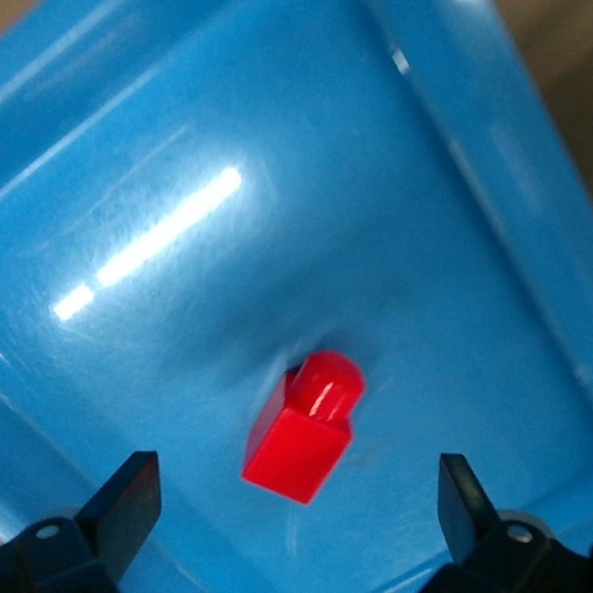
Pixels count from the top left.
Turning the camera which way, left or right, would fail to move the blue tray @ (177, 185) toward the centre of the frame?

right

Right or left: which direction should I push the blue tray @ (177, 185) to close its gap with the photo's centre line?

right

